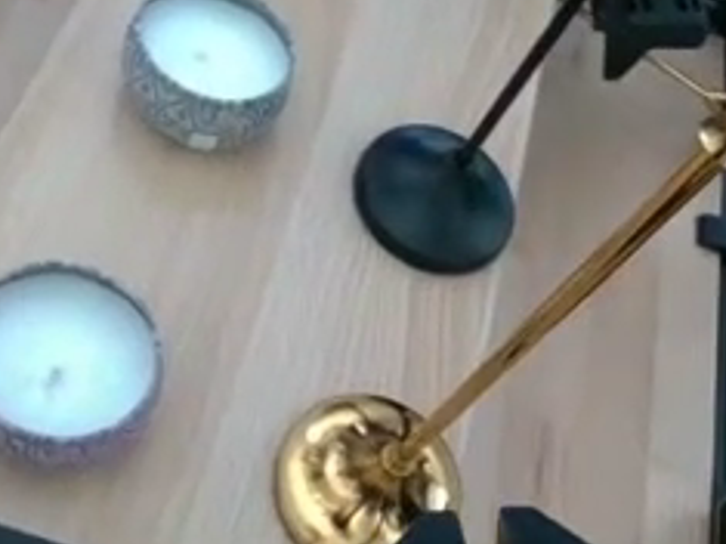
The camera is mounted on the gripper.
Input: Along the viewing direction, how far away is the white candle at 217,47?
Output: 36.9cm
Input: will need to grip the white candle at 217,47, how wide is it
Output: 5.6cm
